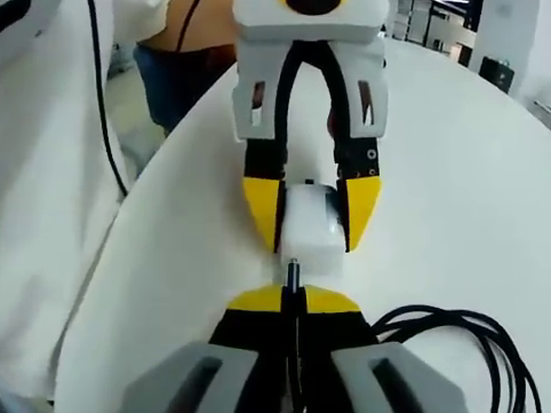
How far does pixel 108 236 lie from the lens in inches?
6.50

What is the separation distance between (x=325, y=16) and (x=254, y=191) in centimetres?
10.2

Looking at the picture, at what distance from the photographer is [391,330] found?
0.387ft

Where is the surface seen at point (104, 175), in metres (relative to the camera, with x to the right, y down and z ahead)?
(-0.163, -0.024, 0.185)

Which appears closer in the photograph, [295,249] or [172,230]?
[295,249]

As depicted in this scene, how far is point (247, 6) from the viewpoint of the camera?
0.085m

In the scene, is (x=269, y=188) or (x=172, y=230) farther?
(x=172, y=230)

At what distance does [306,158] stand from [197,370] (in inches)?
8.32

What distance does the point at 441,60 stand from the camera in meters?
0.919

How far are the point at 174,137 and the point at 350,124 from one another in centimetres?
21.7

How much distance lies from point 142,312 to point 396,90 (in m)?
0.524

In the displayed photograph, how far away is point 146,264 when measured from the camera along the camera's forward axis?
0.497 feet

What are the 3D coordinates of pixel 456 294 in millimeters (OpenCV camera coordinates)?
(128, 68, 130)

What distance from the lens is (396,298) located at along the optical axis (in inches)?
5.32

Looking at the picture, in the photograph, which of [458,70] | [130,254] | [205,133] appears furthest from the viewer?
[458,70]

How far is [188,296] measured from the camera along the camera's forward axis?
138 mm

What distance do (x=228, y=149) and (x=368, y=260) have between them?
176 millimetres

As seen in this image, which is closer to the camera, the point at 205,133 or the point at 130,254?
the point at 130,254

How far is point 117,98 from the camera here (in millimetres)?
2252

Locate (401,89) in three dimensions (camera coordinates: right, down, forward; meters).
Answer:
(0.266, -0.243, 0.415)

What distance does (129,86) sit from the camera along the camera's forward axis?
8.252 feet

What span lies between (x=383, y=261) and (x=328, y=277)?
42 mm

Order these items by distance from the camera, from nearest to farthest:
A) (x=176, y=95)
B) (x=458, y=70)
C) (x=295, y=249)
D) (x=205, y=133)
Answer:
(x=295, y=249) < (x=205, y=133) < (x=176, y=95) < (x=458, y=70)
